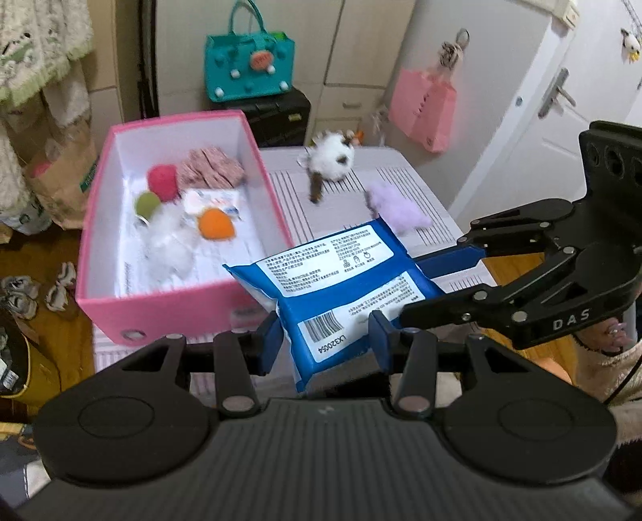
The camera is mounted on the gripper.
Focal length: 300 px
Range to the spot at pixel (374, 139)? About 136.5cm from the camera.
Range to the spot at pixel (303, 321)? About 15.1cm from the camera.
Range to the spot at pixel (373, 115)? About 134.3cm from the camera.
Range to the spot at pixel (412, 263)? About 19.9cm from the camera.
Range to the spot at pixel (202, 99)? About 97.6cm from the camera.
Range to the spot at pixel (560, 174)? About 109.6cm from the camera.
